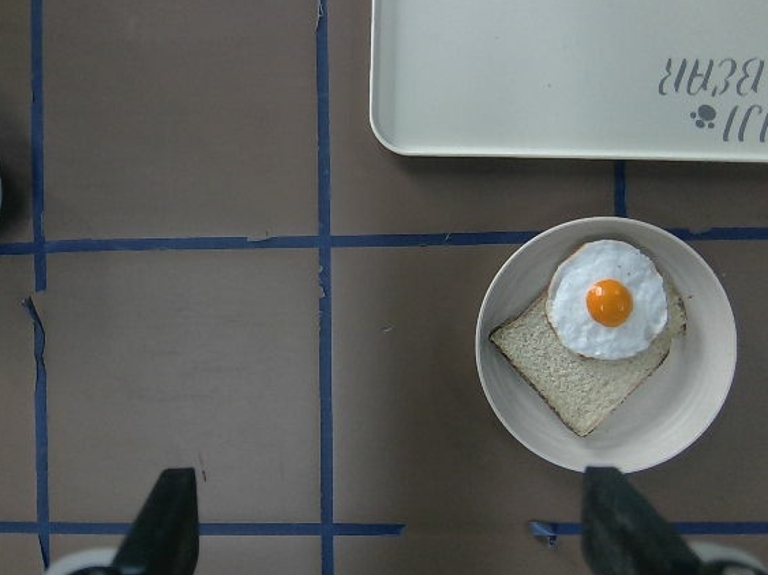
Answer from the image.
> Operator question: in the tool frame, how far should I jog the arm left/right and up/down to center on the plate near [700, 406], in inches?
Right by 10.6in / down by 3.8in
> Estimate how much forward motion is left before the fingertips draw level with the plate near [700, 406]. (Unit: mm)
About 324mm
